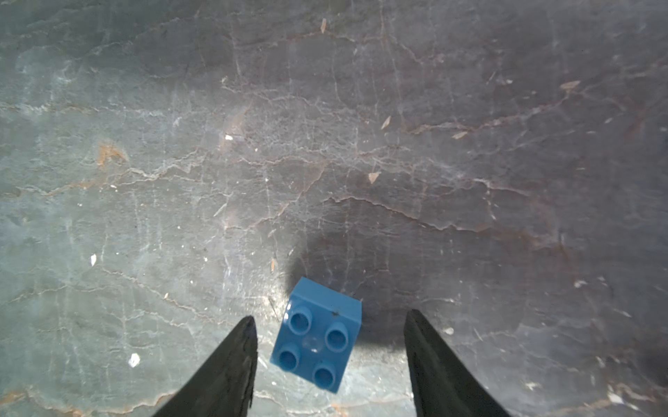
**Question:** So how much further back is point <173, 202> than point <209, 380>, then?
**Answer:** 68 millimeters.

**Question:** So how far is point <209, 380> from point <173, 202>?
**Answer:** 99 millimeters.

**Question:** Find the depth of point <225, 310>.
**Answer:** 128 millimeters.

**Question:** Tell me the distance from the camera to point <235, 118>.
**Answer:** 124 millimeters.

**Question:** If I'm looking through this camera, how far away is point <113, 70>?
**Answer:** 134 millimeters.

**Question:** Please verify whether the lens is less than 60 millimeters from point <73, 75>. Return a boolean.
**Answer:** False

